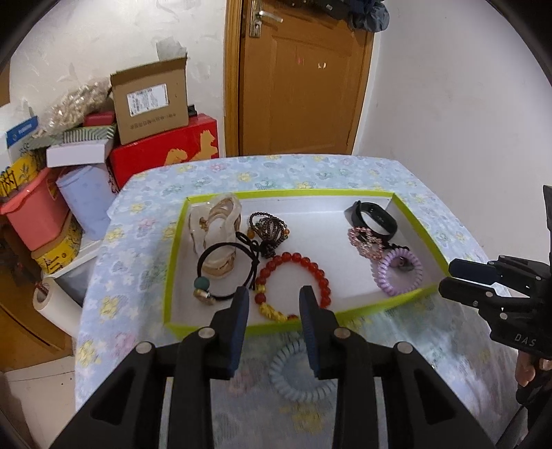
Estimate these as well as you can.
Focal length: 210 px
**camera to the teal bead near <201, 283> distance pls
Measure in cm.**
Its depth is about 16.2 centimetres.

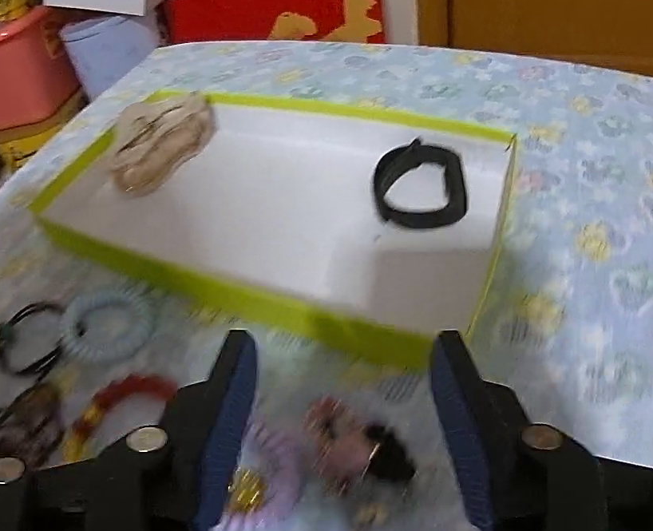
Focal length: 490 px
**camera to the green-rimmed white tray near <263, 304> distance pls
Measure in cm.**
Its depth is about 21.9 centimetres.

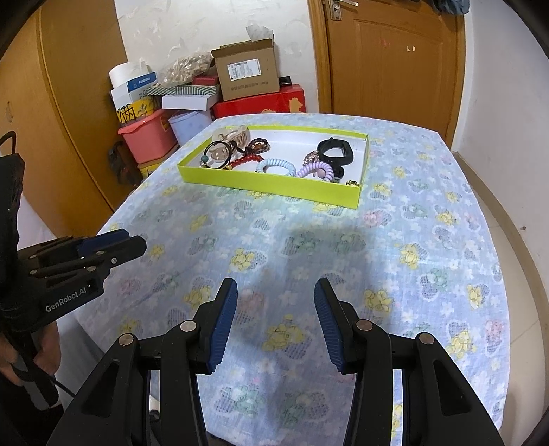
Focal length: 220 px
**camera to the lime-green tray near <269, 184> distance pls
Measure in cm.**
Its depth is about 26.7 centimetres.

